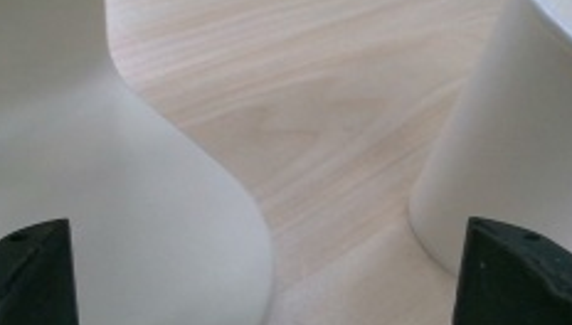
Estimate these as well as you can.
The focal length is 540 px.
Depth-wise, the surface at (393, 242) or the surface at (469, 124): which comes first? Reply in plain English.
Between the surface at (393, 242) and the surface at (469, 124), the lens is nearest to the surface at (469, 124).
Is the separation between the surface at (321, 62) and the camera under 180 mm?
no
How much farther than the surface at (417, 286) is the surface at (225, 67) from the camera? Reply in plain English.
In this image, the surface at (225, 67) is behind the surface at (417, 286) by roughly 52 mm.
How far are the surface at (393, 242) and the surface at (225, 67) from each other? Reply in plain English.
The distance separating the surface at (393, 242) and the surface at (225, 67) is roughly 105 mm.
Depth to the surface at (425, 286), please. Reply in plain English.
The camera sees the surface at (425, 286) at a depth of 189 mm.
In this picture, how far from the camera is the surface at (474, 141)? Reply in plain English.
The surface at (474, 141) lies at roughly 169 mm from the camera.
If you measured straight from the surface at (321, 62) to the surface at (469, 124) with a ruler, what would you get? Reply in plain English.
Measured point to point, the surface at (321, 62) and the surface at (469, 124) are 104 mm apart.
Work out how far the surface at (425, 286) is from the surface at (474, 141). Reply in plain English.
The vector from the surface at (425, 286) to the surface at (474, 141) has a length of 54 mm.
